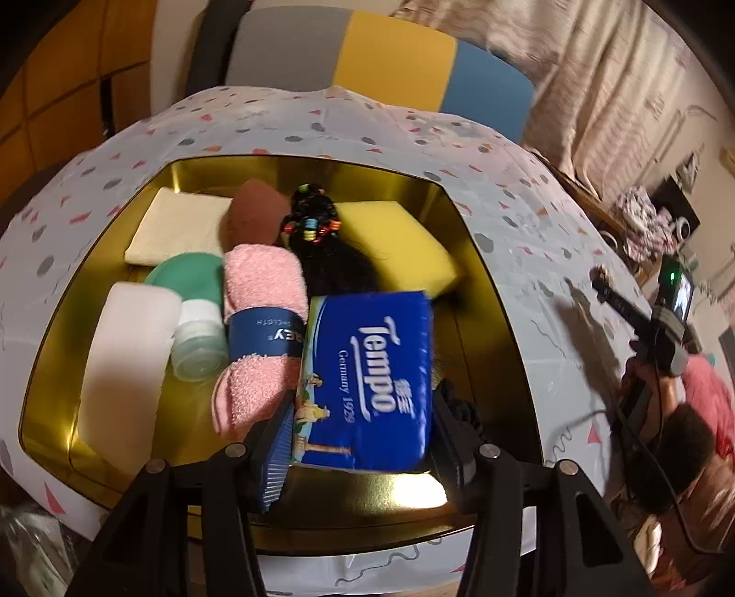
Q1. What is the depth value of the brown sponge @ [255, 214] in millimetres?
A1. 176 mm

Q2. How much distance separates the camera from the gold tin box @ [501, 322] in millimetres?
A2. 163 mm

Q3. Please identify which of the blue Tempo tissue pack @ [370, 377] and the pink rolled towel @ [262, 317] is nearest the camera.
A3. the blue Tempo tissue pack

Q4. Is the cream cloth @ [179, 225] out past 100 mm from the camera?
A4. yes

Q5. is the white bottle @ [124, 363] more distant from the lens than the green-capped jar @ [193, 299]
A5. no

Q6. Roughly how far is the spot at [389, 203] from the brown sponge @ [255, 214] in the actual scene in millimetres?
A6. 121 mm

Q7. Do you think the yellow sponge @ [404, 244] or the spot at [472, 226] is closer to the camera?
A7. the yellow sponge @ [404, 244]

